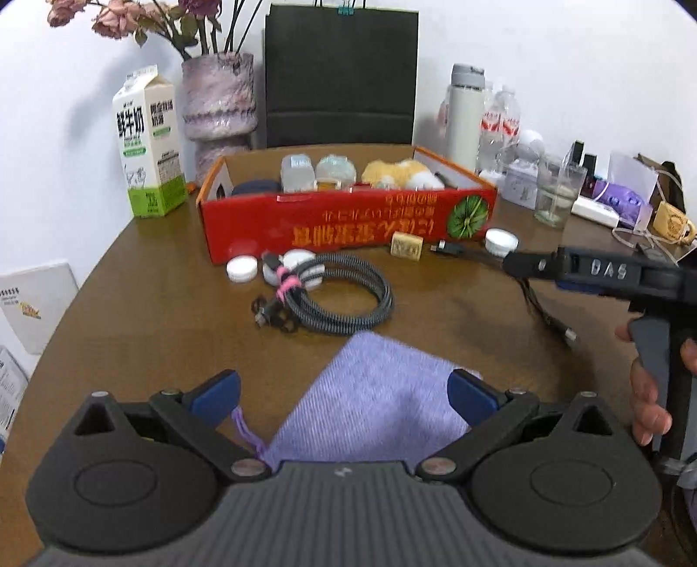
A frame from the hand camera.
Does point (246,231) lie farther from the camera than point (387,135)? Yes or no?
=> no
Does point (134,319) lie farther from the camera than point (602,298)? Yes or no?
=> no
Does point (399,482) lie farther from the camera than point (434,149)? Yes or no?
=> no
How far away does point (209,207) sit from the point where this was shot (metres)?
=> It's 0.270 m away.
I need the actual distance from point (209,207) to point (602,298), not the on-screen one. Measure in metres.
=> I'd say 0.427 m.
